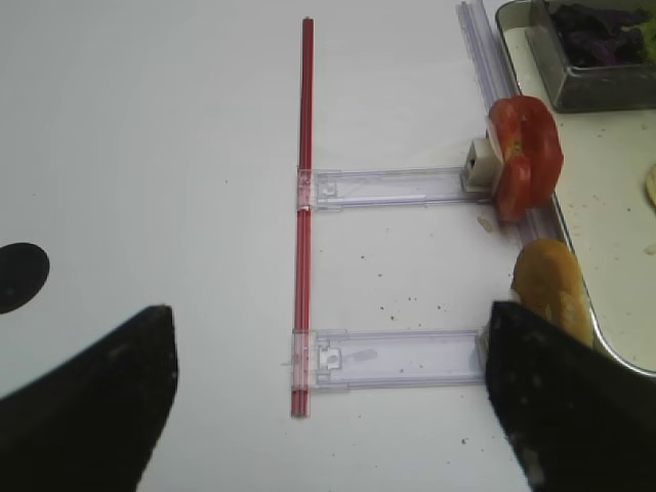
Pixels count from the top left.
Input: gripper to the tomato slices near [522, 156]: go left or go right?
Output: right
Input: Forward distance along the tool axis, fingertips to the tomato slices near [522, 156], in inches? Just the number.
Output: 8.1
